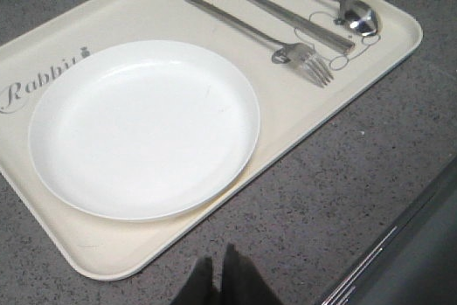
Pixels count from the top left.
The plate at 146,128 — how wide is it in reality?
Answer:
18.3 cm.
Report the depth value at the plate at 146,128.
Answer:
36.3 cm.
